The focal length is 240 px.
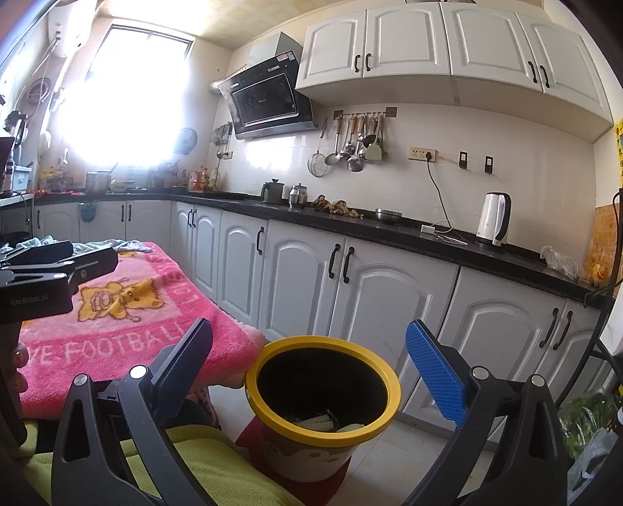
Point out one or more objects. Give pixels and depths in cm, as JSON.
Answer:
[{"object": "yellow-rimmed trash bin", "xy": [323, 424], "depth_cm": 42.9}]

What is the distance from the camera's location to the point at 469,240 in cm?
89.9

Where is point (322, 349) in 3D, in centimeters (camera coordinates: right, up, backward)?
(2.9, -20.3, -49.2)

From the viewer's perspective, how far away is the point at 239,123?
1.846 metres

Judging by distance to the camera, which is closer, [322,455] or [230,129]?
[322,455]

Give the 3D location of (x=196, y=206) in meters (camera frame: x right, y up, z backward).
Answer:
(-0.770, 0.342, -1.481)

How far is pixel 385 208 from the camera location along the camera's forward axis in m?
1.277

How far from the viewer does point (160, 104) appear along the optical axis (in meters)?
1.744

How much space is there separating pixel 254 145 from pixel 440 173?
152.9cm

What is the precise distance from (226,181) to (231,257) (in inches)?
48.66

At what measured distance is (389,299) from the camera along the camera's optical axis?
74.2 cm

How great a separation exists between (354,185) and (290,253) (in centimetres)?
67.3

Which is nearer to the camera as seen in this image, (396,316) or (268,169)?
(396,316)

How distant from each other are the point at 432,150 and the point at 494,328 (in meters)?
0.959

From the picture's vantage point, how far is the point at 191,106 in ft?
6.657

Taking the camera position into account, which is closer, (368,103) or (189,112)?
(368,103)

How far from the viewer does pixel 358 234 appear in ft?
2.555

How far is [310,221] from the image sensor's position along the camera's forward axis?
892mm
